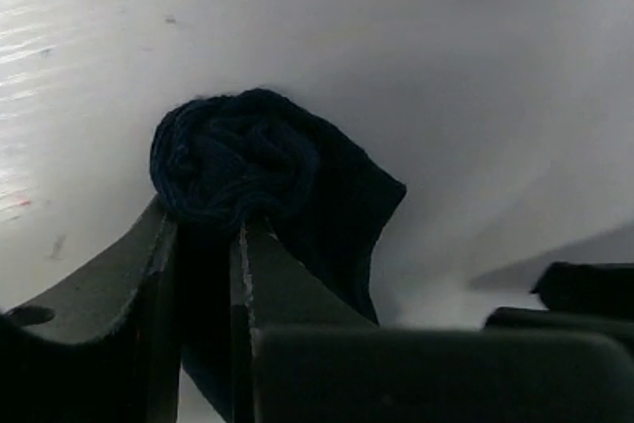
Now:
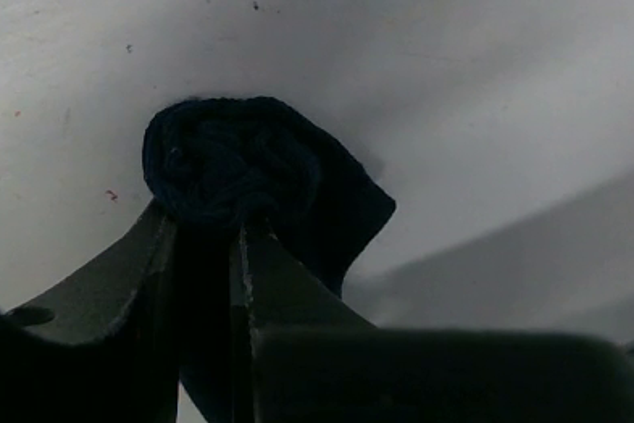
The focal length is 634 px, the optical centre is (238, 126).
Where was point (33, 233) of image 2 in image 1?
out of view
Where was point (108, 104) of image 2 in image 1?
[24, 106]
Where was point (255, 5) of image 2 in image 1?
[170, 19]
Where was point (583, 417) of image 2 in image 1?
on the gripper
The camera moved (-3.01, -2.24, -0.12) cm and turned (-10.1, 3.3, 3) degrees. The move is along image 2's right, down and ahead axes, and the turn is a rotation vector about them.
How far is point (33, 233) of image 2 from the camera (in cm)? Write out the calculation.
Match in image 1: out of view, so can't triangulate
Estimated depth ≈ 15.1 cm
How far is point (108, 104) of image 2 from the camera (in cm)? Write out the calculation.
Match in image 1: (24, 106)
Lens distortion: small
With the camera's turn undone = (24, 106) rotated by (10.1, -3.3, -3) degrees = (-26, 3)
Parallax in x = -26 − 108 = -134 px
Pixels from centre = -26 − 238 = -264 px
Depth = (focal length × move right − pixels from centre × move ahead) ÷ parallax = (634 × (-3.01) − (-264) × (-0.12)) ÷ (-134) = (-1908.34 − 31.68) ÷ (-134) = -1940.02 ÷ (-134) = 14.5 cm
